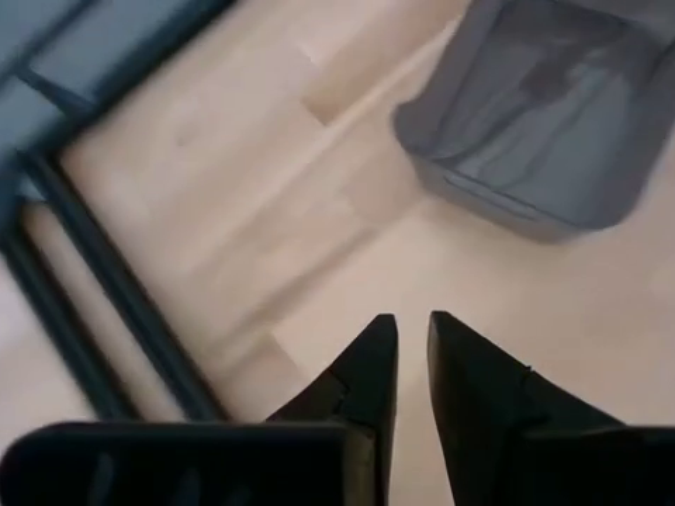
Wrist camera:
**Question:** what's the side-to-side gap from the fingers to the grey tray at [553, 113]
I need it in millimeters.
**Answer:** right by 129 mm

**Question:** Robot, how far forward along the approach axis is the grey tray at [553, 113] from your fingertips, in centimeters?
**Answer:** approx. 25 cm

